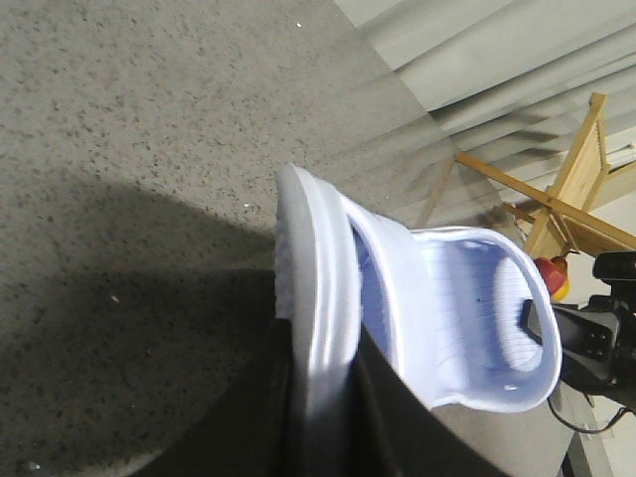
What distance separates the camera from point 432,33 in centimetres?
69.7

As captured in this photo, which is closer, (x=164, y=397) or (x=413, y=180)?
(x=164, y=397)

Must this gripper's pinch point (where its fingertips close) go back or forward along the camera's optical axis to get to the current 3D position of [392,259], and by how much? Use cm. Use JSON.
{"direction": "forward", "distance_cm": 3.8}

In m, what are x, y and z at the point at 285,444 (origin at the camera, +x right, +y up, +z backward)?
(-0.006, -0.041, -0.089)

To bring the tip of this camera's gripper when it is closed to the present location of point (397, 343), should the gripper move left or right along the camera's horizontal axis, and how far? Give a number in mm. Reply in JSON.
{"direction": "right", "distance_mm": 23}

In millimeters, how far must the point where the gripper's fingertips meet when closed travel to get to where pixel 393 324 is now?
34

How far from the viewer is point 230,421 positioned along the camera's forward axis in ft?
0.237

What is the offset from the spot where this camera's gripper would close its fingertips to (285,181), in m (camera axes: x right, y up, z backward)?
(-0.008, 0.043, -0.012)

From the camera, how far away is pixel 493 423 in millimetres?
618

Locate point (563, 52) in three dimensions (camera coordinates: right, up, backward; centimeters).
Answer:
(40.3, 27.4, -81.3)

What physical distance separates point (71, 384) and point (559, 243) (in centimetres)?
115.7

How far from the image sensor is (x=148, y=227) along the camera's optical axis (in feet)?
0.725

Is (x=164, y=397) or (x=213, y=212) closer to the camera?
(x=164, y=397)

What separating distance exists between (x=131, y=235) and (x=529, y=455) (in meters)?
0.741

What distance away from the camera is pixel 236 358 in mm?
243

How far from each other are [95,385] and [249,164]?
16.9cm

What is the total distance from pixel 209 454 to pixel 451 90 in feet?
2.842

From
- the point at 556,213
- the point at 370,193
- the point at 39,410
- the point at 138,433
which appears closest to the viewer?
the point at 39,410

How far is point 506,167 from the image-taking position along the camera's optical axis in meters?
1.257

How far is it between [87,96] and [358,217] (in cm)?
13.6

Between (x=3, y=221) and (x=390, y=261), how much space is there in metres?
0.129

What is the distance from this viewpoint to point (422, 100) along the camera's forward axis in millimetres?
867

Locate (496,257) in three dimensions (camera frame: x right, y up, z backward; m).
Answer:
(0.103, -0.023, -0.286)

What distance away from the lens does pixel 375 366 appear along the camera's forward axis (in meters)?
0.092

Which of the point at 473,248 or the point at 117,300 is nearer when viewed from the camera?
the point at 117,300

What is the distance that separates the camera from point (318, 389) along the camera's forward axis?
9.0 cm

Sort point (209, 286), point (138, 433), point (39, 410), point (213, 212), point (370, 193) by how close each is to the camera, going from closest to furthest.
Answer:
point (39, 410) < point (138, 433) < point (209, 286) < point (213, 212) < point (370, 193)
